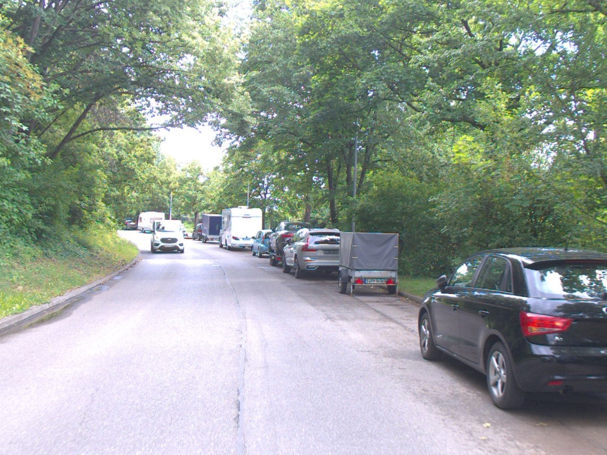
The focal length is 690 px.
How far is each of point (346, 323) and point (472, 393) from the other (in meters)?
5.22

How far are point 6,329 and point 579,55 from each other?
9732 millimetres

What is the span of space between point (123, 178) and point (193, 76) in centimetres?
2411

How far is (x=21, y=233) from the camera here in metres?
19.7

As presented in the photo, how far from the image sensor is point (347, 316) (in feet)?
42.8

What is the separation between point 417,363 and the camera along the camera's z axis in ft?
27.7

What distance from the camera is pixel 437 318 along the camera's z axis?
8.42 meters

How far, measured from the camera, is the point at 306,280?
72.1 ft

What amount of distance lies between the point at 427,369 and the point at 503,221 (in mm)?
7770

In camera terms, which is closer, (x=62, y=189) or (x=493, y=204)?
(x=493, y=204)

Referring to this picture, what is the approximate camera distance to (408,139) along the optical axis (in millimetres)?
32517

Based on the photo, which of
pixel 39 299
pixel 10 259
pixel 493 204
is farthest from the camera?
pixel 10 259

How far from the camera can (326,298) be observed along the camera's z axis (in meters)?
16.4

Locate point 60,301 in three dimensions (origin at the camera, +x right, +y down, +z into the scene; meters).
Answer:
(-5.05, 1.47, 14.17)

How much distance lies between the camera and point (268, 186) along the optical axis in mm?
57660

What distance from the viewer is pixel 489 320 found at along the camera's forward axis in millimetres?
6752

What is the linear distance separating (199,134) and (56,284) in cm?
1245

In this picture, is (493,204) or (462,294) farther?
(493,204)

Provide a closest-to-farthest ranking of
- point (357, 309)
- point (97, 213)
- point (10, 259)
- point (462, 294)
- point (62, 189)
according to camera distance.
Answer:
point (462, 294) < point (357, 309) < point (10, 259) < point (62, 189) < point (97, 213)

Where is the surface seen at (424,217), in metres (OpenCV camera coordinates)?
(3.81, -0.30, 21.69)

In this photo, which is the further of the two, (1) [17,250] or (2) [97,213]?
(2) [97,213]

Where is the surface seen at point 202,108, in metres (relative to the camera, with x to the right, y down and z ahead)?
(-3.44, -3.88, 23.46)

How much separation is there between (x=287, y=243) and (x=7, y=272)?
1480 cm
